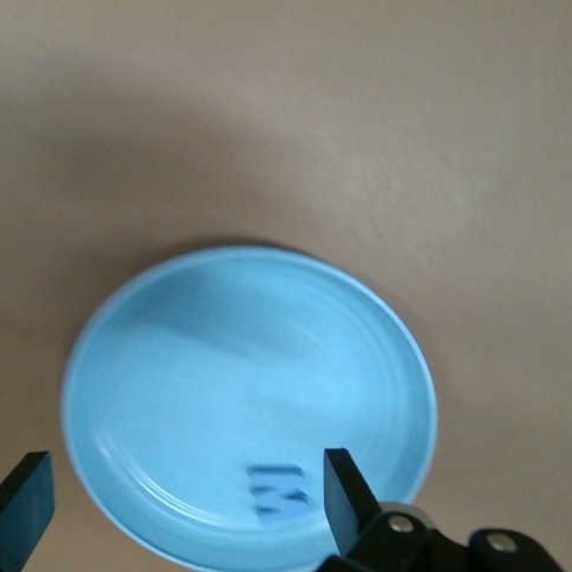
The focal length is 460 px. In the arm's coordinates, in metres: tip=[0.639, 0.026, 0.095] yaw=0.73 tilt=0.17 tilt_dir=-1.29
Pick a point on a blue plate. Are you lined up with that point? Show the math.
Blue plate: at (229, 346)
Spot straight below the gripper: (210, 351)
Gap right in the image: about 0.010 m
Gap up in the image: about 0.003 m
Image right, in the arm's axes = (cos(yaw), sin(yaw)) = (cos(0.73), sin(0.73)) = (0.745, 0.667)
Image up, in the arm's axes = (-sin(yaw), cos(yaw)) = (-0.667, 0.745)
Move = gap right * image right + gap up * image up = 0.010 * (0.745, 0.667) + 0.003 * (-0.667, 0.745) = (0.005, 0.009) m
Target = tip + move = (0.639, 0.026) + (0.005, 0.009) = (0.644, 0.035) m
Distance to move = sqrt(0.005^2 + 0.009^2) = 0.010 m
Lined up (within 0.02 m)? 0.010 < 0.02, so yes
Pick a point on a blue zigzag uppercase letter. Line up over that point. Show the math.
Blue zigzag uppercase letter: at (274, 490)
Spot straight below the gripper: (210, 351)
Gap right in the image: about 0.037 m
Gap up in the image: about -0.086 m
Image right, in the arm's axes = (cos(yaw), sin(yaw)) = (cos(0.73), sin(0.73)) = (0.745, 0.667)
Image up, in the arm's axes = (-sin(yaw), cos(yaw)) = (-0.667, 0.745)
Move = gap right * image right + gap up * image up = 0.037 * (0.745, 0.667) + (-0.086) * (-0.667, 0.745) = (0.085, -0.039) m
Target = tip + move = (0.639, 0.026) + (0.085, -0.039) = (0.724, -0.013) m
Distance to move = sqrt(0.085^2 + (-0.039)^2) = 0.094 m
Lined up to begin with (within 0.02 m)? 0.094 >= 0.02, so no
